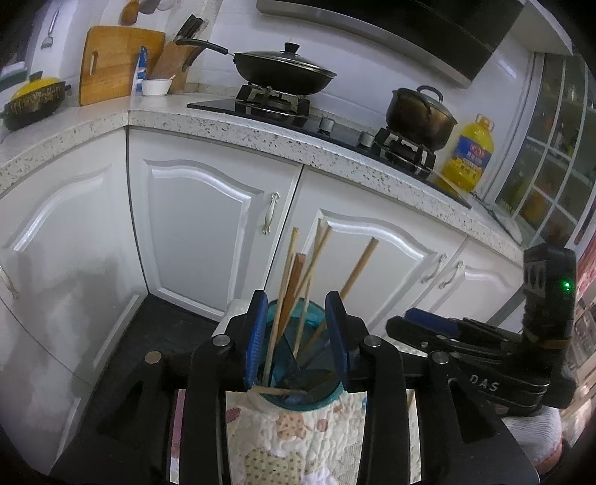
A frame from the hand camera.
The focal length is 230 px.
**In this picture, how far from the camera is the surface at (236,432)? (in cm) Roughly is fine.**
~22 cm

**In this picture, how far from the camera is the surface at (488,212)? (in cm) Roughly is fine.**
~63 cm

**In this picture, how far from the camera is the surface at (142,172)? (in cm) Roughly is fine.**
~47 cm

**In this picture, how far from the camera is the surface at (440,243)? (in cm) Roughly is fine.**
~48 cm

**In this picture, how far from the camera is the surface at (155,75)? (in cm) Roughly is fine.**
~56 cm

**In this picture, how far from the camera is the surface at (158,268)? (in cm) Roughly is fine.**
~69 cm

